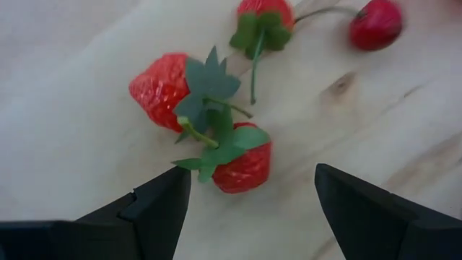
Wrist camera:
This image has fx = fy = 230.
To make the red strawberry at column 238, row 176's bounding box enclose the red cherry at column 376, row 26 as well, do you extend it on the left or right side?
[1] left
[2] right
[2]
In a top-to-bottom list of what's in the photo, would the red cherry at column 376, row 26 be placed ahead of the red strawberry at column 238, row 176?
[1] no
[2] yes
[2]
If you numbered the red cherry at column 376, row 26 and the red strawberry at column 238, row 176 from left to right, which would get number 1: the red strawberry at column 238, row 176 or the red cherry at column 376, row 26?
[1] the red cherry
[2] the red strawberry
[2]
